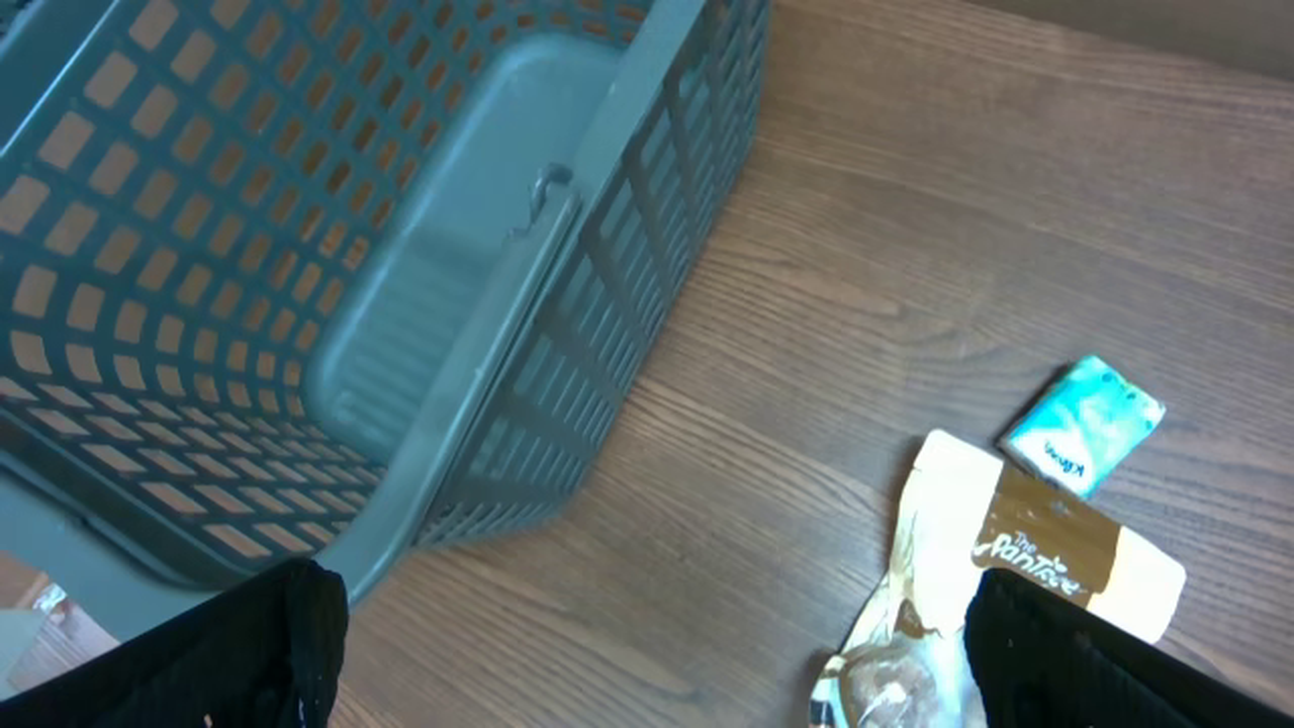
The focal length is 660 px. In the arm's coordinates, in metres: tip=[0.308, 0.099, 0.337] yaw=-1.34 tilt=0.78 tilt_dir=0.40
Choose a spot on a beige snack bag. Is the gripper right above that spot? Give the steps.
Beige snack bag: pixel (985, 518)
Where the gripper would land: (735, 580)
Gap right in the image ~ 0.139 m
Gap up in the image ~ 0.033 m
Image right, in the arm's axes = (cos(yaw), sin(yaw)) = (cos(-1.34), sin(-1.34)) = (0.229, -0.973)
Image up, in the arm's axes = (-sin(yaw), cos(yaw)) = (0.973, 0.229)
Move = gap right * image right + gap up * image up = 0.139 * (0.229, -0.973) + 0.033 * (0.973, 0.229) = (0.064, -0.128) m
Goal = tip + move = (0.308, 0.099) + (0.064, -0.128) = (0.372, -0.029) m
Length of the move = sqrt(0.064**2 + (-0.128)**2) = 0.143 m
Lined up (within 0.02 m)? 0.143 >= 0.02, so no
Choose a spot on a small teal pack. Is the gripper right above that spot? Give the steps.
Small teal pack: pixel (1094, 415)
Where the gripper would land: (735, 580)
Gap right in the image ~ 0.212 m
Gap up in the image ~ 0.092 m
Image right, in the arm's axes = (cos(yaw), sin(yaw)) = (cos(-1.34), sin(-1.34)) = (0.229, -0.973)
Image up, in the arm's axes = (-sin(yaw), cos(yaw)) = (0.973, 0.229)
Move = gap right * image right + gap up * image up = 0.212 * (0.229, -0.973) + 0.092 * (0.973, 0.229) = (0.138, -0.185) m
Goal = tip + move = (0.308, 0.099) + (0.138, -0.185) = (0.446, -0.086) m
Length of the move = sqrt(0.138**2 + (-0.185)**2) = 0.231 m
Lined up (within 0.02 m)? 0.231 >= 0.02, so no
